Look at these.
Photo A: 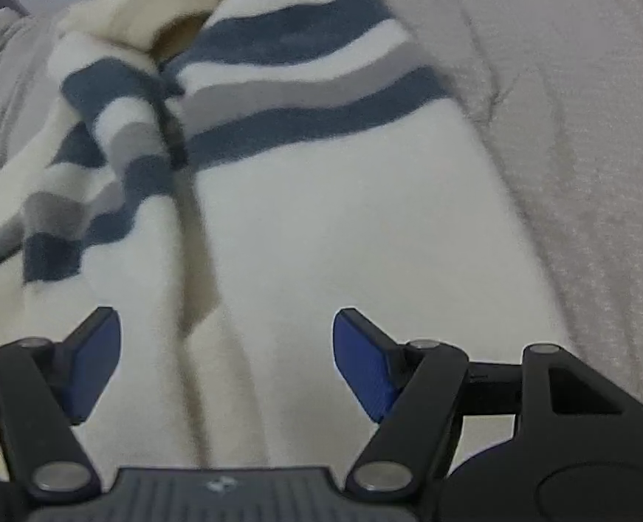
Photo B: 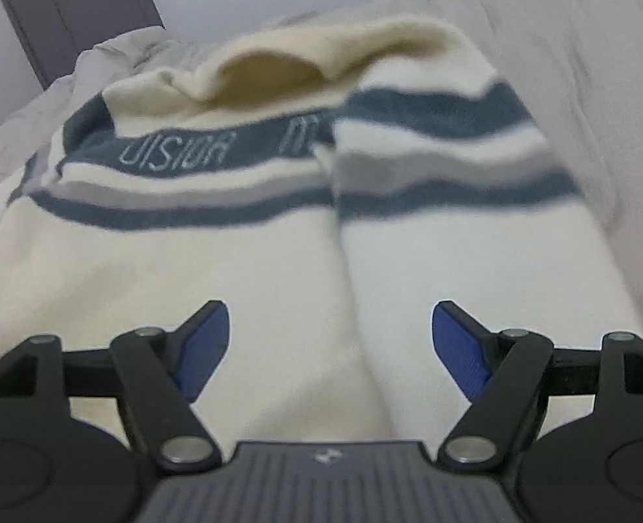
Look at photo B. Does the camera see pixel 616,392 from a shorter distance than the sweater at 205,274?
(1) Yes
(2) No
(1)
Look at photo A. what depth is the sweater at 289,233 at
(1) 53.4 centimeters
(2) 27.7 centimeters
(2)
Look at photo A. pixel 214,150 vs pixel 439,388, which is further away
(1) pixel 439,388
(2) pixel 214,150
(2)
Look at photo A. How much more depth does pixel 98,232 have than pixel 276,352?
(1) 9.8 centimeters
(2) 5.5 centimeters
(1)
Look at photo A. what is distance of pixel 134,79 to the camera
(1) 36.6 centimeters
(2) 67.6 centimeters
(1)
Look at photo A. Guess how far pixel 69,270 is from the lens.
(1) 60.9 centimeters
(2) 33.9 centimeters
(2)
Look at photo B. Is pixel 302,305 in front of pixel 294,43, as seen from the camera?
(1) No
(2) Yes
(2)
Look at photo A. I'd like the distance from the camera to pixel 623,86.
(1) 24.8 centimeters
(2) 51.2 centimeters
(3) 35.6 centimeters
(1)
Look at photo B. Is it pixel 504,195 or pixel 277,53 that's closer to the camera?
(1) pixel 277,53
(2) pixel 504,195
(2)
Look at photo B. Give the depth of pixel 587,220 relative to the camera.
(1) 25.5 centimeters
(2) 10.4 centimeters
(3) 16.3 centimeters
(1)
